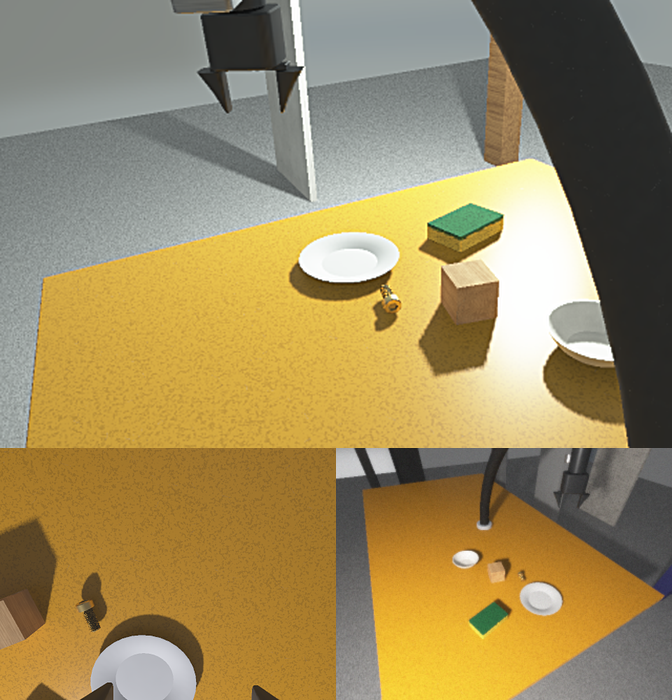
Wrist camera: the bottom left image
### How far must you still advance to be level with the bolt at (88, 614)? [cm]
28.1cm.

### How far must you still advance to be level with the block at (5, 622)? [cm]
24.0cm.

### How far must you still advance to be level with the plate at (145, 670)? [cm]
30.3cm.

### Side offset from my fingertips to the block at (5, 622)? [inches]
9.0in to the left.

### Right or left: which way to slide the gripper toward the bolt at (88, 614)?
Left.

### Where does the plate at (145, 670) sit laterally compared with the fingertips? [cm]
6.1cm to the left.

